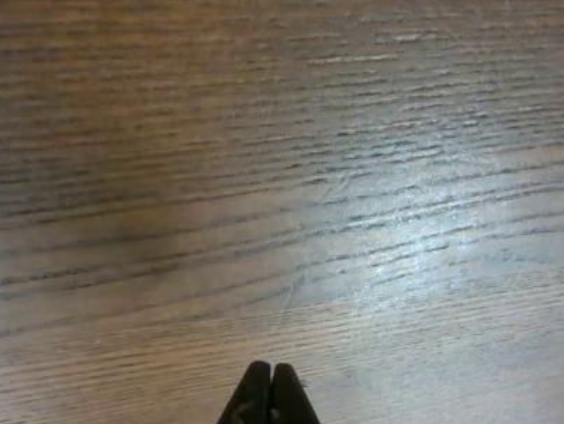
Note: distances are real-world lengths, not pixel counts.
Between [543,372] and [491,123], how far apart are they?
0.405 ft

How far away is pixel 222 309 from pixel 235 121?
0.049 meters

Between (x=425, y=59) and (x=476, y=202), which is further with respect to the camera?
(x=476, y=202)

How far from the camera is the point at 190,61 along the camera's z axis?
84 mm

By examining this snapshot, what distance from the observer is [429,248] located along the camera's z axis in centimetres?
12.6

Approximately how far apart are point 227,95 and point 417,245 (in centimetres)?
6.7

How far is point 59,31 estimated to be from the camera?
0.076 meters

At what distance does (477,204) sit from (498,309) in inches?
1.88

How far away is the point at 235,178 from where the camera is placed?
98 millimetres

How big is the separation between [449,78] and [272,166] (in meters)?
0.043

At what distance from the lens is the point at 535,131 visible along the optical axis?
0.115 m

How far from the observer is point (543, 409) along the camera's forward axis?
7.78 inches

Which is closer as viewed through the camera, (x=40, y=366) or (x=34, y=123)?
(x=34, y=123)

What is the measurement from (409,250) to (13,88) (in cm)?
9.8

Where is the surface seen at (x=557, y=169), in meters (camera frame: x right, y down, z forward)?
(0.075, -0.011, 0.125)

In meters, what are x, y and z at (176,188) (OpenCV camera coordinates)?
(-0.022, -0.005, 0.095)

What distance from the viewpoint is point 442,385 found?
0.163 m

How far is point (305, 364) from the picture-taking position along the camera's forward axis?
0.136m

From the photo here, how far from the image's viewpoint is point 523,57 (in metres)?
0.103

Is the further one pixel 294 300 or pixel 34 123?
pixel 294 300

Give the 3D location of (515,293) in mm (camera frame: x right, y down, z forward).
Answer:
(76, 27, 148)
